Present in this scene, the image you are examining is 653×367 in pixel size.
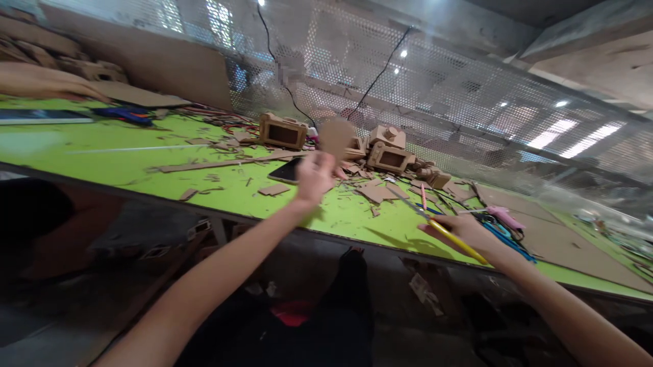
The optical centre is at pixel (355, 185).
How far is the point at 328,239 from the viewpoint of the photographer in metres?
0.288

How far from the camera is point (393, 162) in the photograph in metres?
0.607

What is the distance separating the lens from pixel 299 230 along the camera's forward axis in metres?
0.291

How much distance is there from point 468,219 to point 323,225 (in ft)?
0.781

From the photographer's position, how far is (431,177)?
2.080ft

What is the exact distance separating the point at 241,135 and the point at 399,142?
1.891ft

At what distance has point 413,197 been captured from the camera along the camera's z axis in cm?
51.2

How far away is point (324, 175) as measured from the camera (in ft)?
0.798

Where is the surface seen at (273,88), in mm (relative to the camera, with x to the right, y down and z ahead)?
(-568, -897, 1130)

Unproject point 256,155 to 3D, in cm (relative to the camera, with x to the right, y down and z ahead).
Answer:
(-28.6, -11.7, 47.5)

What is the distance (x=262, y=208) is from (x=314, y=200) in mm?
128

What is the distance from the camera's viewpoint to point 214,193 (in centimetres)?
30.1

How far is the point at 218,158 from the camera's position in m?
0.408

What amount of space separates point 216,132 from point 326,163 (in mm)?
535

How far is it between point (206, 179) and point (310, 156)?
247 millimetres

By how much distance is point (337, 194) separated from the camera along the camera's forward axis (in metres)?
0.403

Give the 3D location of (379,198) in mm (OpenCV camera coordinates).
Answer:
(63, 44, 422)

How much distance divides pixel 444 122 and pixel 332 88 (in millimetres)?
490
